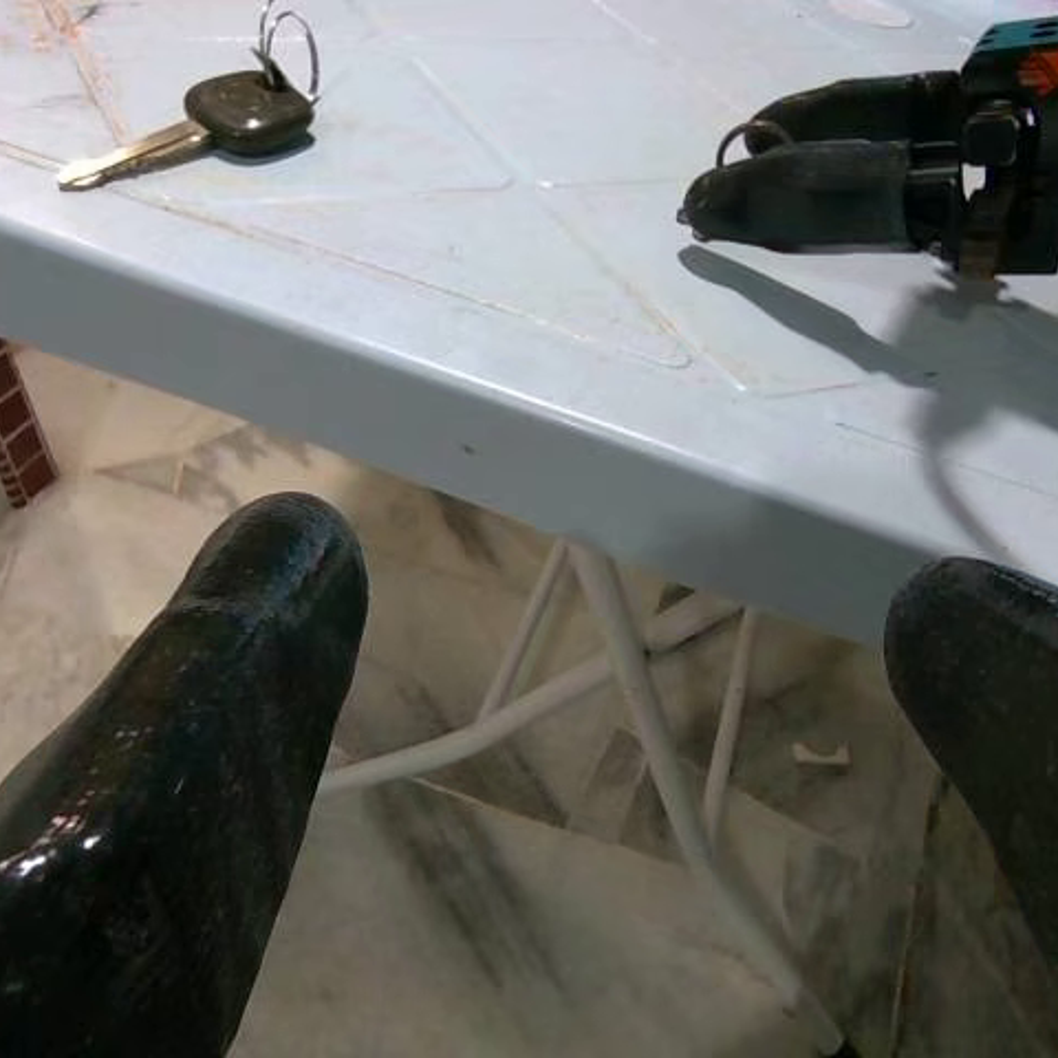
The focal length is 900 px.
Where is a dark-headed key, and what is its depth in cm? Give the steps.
Pixel: (250, 115)
Endpoints: (58, 175), (304, 96)
Size in the image = √((304 − 58)² + (175 − 96)²) = 258 px
True size ≈ 7.5 cm
Depth = focal length × true size / size in the image = 900 × 7.5 / 258 = 26.2 cm
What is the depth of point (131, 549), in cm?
104.0
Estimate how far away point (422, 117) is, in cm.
30.2
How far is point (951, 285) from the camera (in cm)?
27.5
